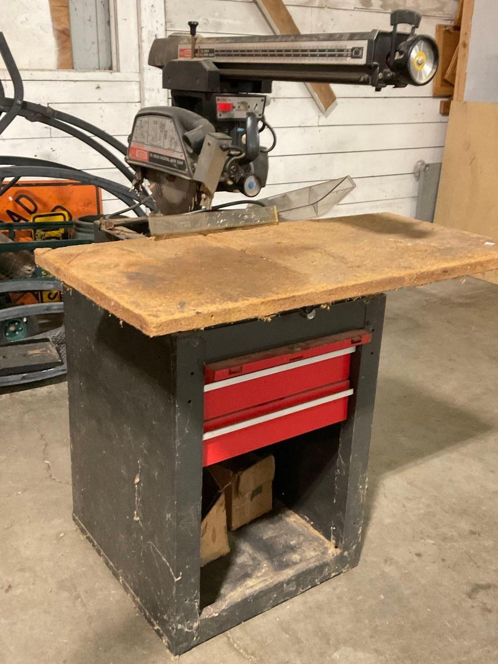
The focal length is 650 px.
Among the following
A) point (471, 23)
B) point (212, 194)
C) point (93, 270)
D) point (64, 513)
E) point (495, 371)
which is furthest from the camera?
point (471, 23)

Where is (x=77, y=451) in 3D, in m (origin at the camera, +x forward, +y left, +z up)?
(1.66, 0.43, -0.30)

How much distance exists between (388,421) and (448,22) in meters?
2.93

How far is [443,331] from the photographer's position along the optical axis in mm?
3166

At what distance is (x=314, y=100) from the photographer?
370cm

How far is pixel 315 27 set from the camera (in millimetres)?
3572

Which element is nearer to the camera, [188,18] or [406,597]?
[406,597]

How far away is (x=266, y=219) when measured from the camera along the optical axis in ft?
5.48

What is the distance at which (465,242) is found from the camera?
1.49 metres

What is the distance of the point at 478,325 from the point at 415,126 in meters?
1.59

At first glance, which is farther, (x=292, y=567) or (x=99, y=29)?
(x=99, y=29)

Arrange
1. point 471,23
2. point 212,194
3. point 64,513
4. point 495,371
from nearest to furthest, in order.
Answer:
point 212,194
point 64,513
point 495,371
point 471,23

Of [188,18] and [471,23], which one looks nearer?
[188,18]

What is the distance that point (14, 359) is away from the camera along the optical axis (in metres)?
2.41

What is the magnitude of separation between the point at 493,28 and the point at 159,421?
12.6 feet

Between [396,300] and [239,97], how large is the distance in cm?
230

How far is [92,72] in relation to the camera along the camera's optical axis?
307 centimetres

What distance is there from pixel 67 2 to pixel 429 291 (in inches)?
94.8

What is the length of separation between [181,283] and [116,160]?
1.79m

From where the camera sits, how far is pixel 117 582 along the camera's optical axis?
5.24 feet

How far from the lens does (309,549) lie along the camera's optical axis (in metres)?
1.67

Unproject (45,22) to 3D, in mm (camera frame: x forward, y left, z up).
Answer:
(2976, 927, 1413)

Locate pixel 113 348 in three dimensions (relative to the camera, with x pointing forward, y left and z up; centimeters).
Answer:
(138, 29, -4)
